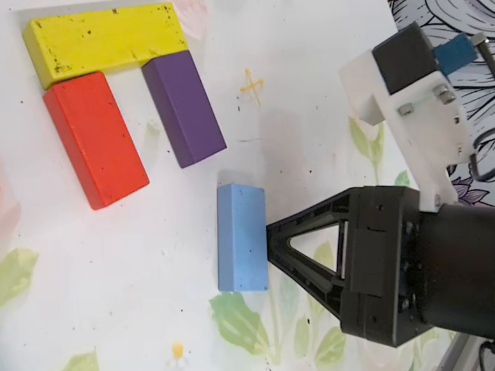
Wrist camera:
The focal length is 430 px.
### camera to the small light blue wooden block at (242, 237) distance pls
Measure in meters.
0.262 meters

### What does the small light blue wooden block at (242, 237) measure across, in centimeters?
3.2 centimeters

